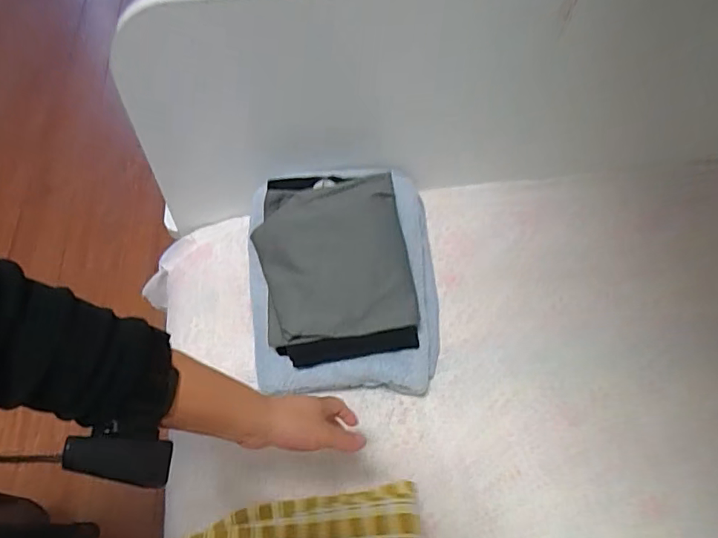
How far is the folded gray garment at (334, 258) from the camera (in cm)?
70.1
